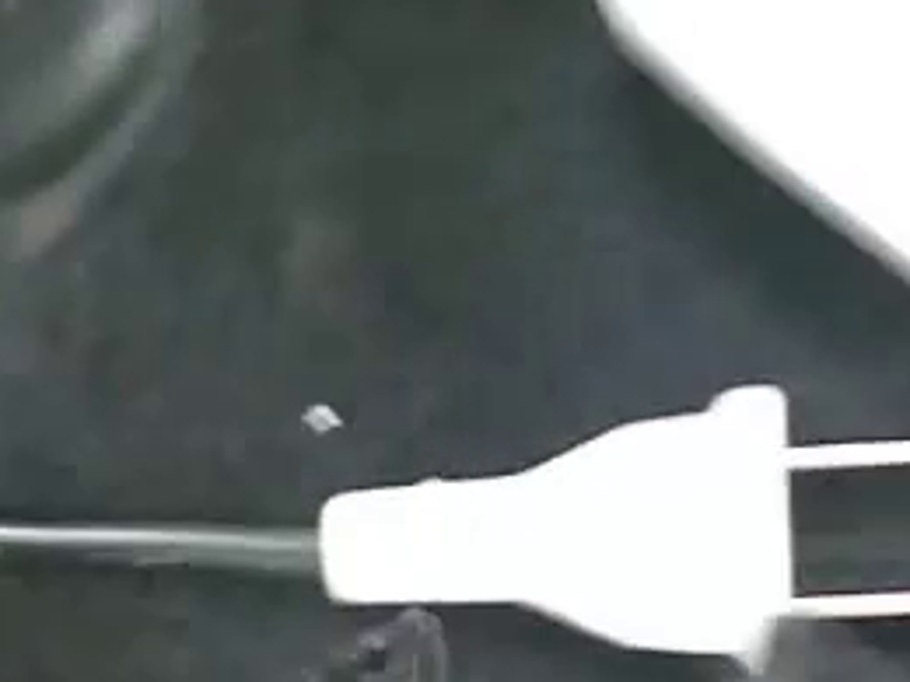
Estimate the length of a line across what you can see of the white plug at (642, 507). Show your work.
Real span: about 2.0 cm
Edges: (621, 427), (680, 650)
Span in pixels = sqrt((680 - 621)^2 + (650 - 427)^2) = 231 px
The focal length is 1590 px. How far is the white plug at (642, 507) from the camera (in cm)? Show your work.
Distance from the camera = focal length * real span / span in pixels = 1590 * 2.0 / 231 = 13.8 cm
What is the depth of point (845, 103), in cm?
11.9
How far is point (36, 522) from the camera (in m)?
0.15
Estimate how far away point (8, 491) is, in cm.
14.6
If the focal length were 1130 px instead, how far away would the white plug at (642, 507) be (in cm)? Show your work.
Distance from the camera = focal length * real span / span in pixels = 1130 * 2.0 / 231 = 9.8 cm
